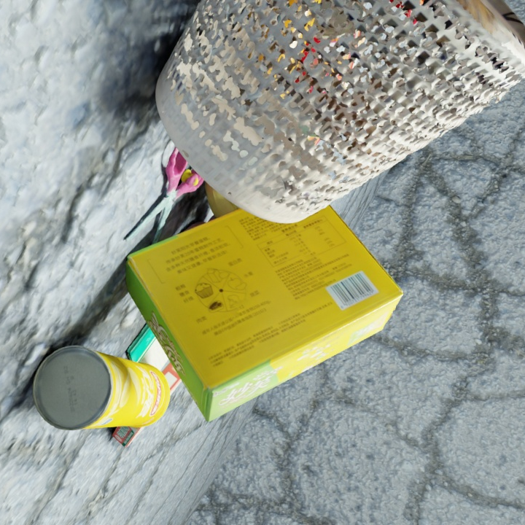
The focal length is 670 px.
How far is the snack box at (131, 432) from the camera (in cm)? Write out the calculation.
Opposite edges: (174, 370), (117, 442)
True span across the view ≈ 11.4 cm
Span in pixels = √((174 − 117)² + (442 − 370)²) = 92 px
Depth = focal length × true span ÷ span in pixels = 670 × 11.4 ÷ 92 = 83.0 cm
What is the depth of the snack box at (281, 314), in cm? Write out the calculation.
Opposite edges: (165, 353), (365, 246)
True span across the view ≈ 21.4 cm
Span in pixels = √((365 − 165)² + (353 − 246)²) = 227 px
Depth = focal length × true span ÷ span in pixels = 670 × 21.4 ÷ 227 = 63.2 cm
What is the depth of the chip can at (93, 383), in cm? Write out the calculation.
Opposite edges: (32, 389), (169, 389)
True span across the view ≈ 13.2 cm
Span in pixels = 169 − 32 = 137 px
Depth = focal length × true span ÷ span in pixels = 670 × 13.2 ÷ 137 = 64.6 cm
